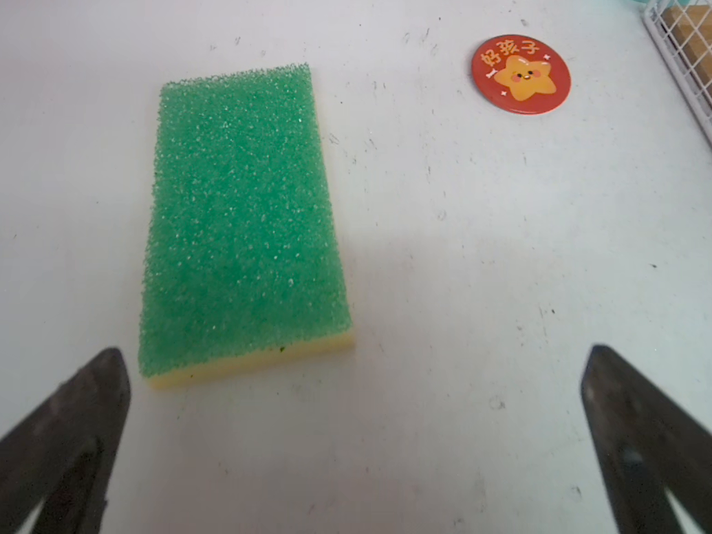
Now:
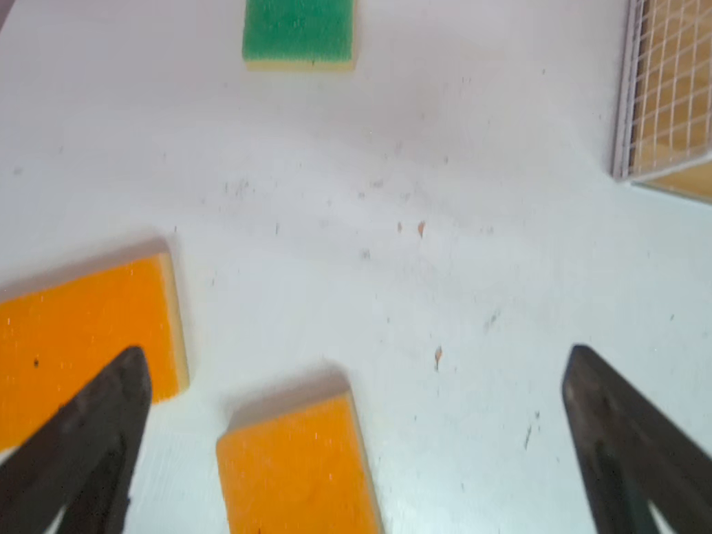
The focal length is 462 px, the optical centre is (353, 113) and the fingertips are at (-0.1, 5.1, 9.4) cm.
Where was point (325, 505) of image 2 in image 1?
out of view
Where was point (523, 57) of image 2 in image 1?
[614, 247]
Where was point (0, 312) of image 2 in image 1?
out of view
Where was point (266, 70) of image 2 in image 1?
[196, 381]
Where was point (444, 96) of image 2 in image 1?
[522, 347]
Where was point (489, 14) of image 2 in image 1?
[537, 194]
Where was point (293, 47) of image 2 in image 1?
[240, 329]
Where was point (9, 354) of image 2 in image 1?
out of view
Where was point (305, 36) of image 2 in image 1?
[260, 300]
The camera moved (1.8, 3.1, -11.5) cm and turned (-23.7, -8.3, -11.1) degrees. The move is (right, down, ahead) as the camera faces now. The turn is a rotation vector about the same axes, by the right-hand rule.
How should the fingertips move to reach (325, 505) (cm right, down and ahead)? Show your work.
Same point in image 1: out of view, so can't triangulate
Estimated depth: about 21.8 cm
Right of the camera: about -1.4 cm
Down from the camera: about 17.3 cm
Offset = (right, down, depth) - fingertips = (-1.4, 17.3, 21.8) - (-0.1, 5.1, 9.4) = (-1.3, 12.2, 12.4) cm
Between the fingers? no
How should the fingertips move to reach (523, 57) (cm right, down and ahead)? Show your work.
Same point in image 1: (614, 247)
Lens distortion: small
Without the rotation = (614, 247) rotated by (23.7, 8.3, 11.1) degrees = (678, 112)
Disparity in x = 678 - 523 = 155 px
Pixels from centre = 678 - 353 = 325 px
Depth = (focal length * move right - pixels from centre * move ahead) / disparity = (462 * 1.8 - 325 * (-11.5)) / 155 = (831.6 - (-3737.5)) / 155 = 4569.1 / 155 = 29.5 cm
Right of the camera: about 10.8 cm
Down from the camera: about -3.4 cm
Offset = (right, down, depth) - fingertips = (10.8, -3.4, 29.5) - (-0.1, 5.1, 9.4) = (10.9, -8.5, 20.1) cm
Between the fingers? no
